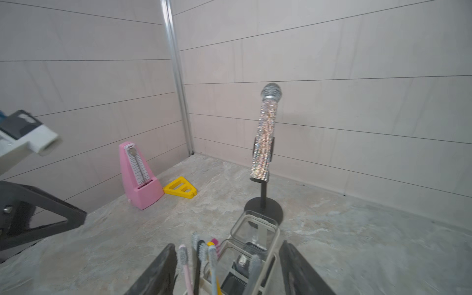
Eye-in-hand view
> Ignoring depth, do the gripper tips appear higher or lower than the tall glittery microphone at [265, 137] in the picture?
lower
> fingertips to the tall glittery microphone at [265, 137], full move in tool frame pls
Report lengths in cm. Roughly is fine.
right by 8 cm, down by 4 cm, forward by 29 cm
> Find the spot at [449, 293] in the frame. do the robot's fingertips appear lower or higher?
higher
